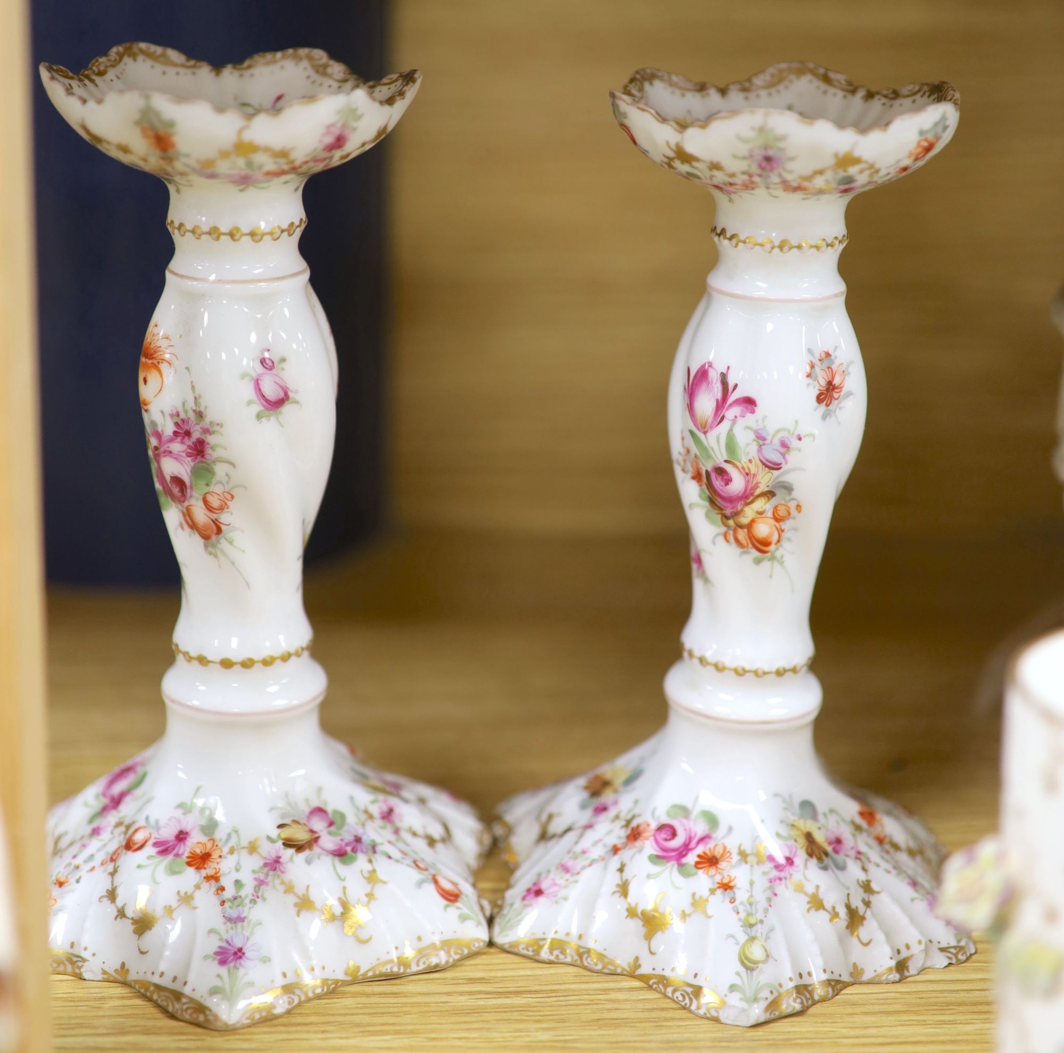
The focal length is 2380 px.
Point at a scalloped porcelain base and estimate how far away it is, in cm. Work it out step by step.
Position in the image: (721, 877)
Endpoints: (508, 851), (972, 945)
Apparent span = √((972 − 508)² + (945 − 851)²) = 473 px
True span ≈ 9.8 cm
Depth = focal length × true span ÷ apparent span = 2380 × 9.8 ÷ 473 = 49.3 cm
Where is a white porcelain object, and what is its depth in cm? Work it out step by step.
Position in the image: (242, 498)
Endpoints: (227, 66), (257, 1019)
Apparent span = √((257 − 227)² + (1019 − 66)²) = 953 px
True span ≈ 19.3 cm
Depth = focal length × true span ÷ apparent span = 2380 × 19.3 ÷ 953 = 48.2 cm
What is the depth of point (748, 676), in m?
0.49
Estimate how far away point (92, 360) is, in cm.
63.7
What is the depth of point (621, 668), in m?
0.62
